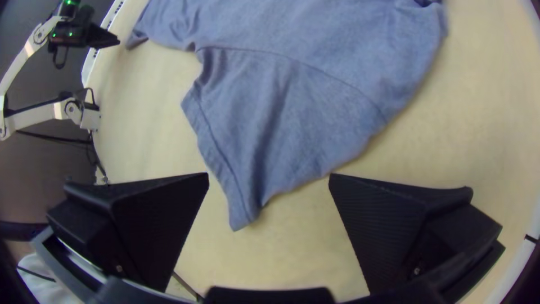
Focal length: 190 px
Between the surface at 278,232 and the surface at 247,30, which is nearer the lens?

Looking at the surface at 247,30 and the surface at 278,232, the camera sits closer to the surface at 278,232.

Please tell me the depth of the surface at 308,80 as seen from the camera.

Along the camera's viewing axis, the surface at 308,80 is 17.9 centimeters out.

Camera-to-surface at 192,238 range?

Seen from the camera, the surface at 192,238 lies at a depth of 21.1 centimeters.

